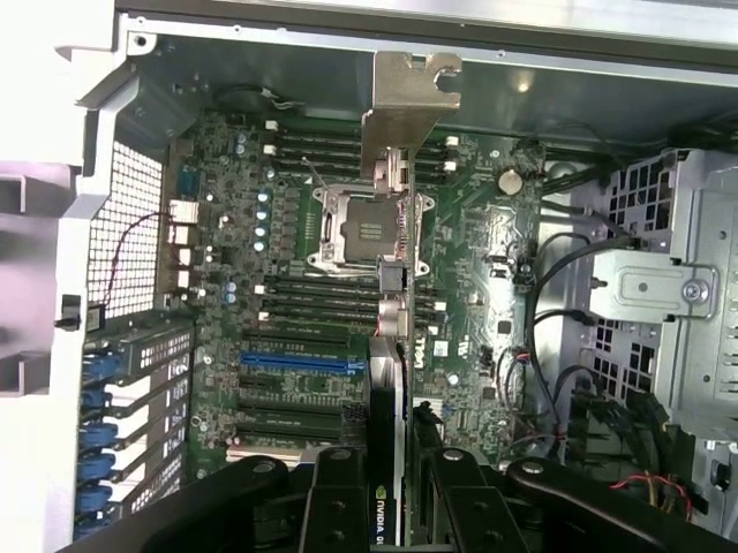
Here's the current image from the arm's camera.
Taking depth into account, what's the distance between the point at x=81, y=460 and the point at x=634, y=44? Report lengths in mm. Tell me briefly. The distance separating the point at x=81, y=460 and the point at x=634, y=44 is roughly 386 millimeters.
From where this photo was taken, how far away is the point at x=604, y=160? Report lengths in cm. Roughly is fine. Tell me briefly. The point at x=604, y=160 lies at roughly 39 centimeters from the camera.
